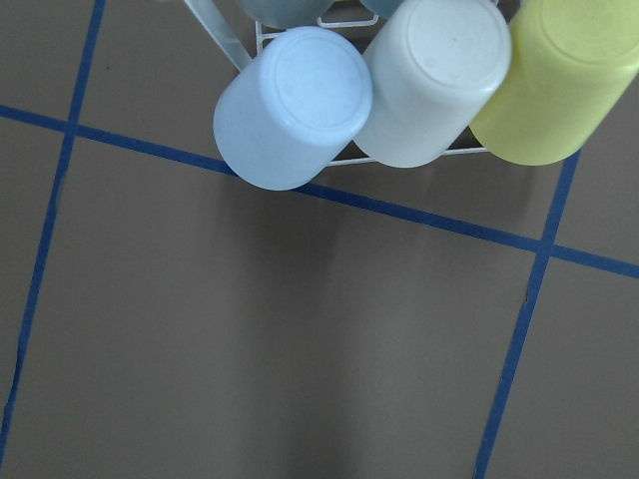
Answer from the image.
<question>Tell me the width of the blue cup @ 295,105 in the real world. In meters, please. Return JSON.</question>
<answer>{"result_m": 0.060}</answer>
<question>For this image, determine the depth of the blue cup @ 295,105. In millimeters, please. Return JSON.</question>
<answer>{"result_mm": 208}</answer>
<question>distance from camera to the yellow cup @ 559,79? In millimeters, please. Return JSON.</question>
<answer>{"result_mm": 204}</answer>
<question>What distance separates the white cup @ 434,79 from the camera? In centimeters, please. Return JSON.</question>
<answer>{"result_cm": 20.3}</answer>
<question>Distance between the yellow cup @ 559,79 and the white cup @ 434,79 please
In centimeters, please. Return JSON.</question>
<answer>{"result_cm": 5.6}</answer>
